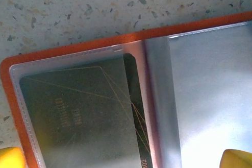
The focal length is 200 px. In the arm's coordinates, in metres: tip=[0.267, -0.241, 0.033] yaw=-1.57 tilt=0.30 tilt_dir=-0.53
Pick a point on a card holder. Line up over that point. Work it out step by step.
Card holder: pixel (210, 81)
Spot straight below the gripper: (118, 149)
Error right in the image ≈ 0.048 m
Error up in the image ≈ 0.034 m
Image right, in the arm's axes = (cos(yaw), sin(yaw)) = (cos(-1.57), sin(-1.57)) = (0.001, -1.000)
Image up, in the arm's axes = (-sin(yaw), cos(yaw)) = (1.000, 0.001)
Move = error right × image right + error up × image up = 0.048 × (0.001, -1.000) + 0.034 × (1.000, 0.001) = (0.034, -0.048) m
New position = tip + move = (0.267, -0.241) + (0.034, -0.048) = (0.301, -0.289) m
Distance to move = √(0.034² + (-0.048)²) = 0.059 m
Lined up before moving (within 0.02 m)? 0.059 ≥ 0.02, so no
